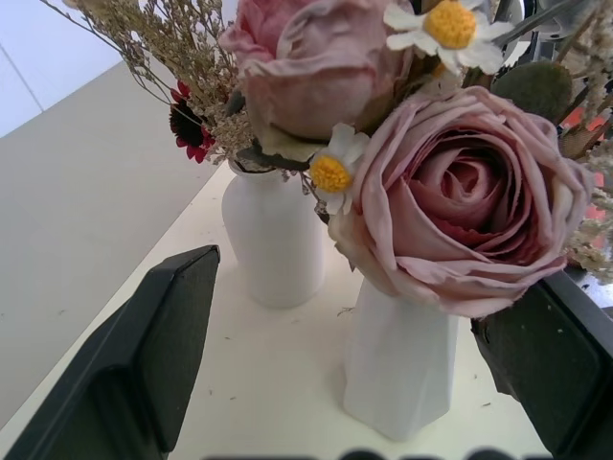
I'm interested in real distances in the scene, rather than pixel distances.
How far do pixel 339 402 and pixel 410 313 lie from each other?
134mm

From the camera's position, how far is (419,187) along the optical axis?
0.07 m

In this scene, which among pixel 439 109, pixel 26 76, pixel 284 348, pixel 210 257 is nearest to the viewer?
pixel 439 109

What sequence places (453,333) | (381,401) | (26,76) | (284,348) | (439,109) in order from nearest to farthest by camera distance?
(439,109) → (453,333) → (381,401) → (284,348) → (26,76)

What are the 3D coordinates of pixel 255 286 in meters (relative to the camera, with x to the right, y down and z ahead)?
(-0.043, 0.042, 0.300)

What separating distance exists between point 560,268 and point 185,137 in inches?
7.02

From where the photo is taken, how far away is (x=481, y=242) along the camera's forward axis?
70 millimetres

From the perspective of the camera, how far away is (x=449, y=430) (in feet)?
0.79

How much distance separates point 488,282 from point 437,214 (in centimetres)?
1.5

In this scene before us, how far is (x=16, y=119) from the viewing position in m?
0.59

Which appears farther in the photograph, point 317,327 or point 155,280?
point 317,327

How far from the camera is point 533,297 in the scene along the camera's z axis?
7.0 cm

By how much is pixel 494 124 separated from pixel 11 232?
50.7cm

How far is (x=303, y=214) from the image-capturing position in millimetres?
260

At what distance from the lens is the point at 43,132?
566 mm

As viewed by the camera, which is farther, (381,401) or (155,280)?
(381,401)

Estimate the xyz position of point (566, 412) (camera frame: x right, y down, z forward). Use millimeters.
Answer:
(45, 32, 65)

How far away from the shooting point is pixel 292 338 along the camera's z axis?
0.975 feet

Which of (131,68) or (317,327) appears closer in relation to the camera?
(131,68)

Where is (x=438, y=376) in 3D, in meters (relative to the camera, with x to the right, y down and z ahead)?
(0.066, 0.074, 0.192)

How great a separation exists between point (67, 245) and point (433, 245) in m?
0.43

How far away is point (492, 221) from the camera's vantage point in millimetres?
71

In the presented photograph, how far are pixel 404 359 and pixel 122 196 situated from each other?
1.275ft
